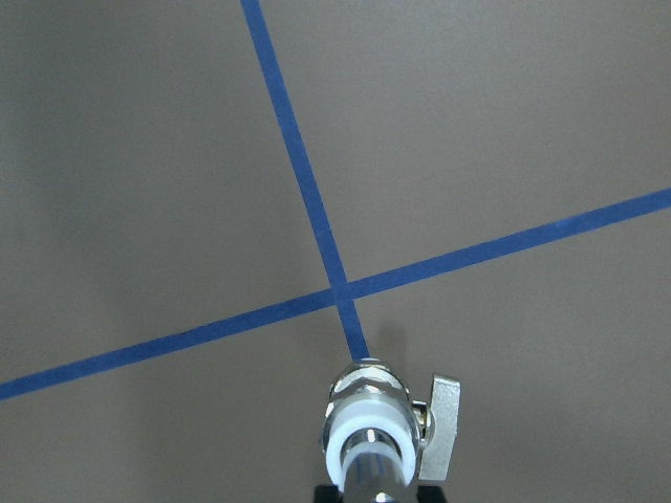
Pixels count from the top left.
[request] If you stretched a string from pixel x=73, y=174 straight to the spot @ x=369, y=477, how long would it be? (Unit: mm)
[reply] ~244 mm
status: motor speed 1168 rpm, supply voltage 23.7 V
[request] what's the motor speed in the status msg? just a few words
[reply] 1168 rpm
[request] Using depth, how far is pixel x=429, y=276 from pixel x=643, y=176? (Unit: mm)
[reply] ~126 mm
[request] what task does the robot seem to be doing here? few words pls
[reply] unclear, maybe handling a shiny metal part
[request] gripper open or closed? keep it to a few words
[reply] can't tell from this view
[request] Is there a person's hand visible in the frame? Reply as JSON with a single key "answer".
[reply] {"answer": "no"}
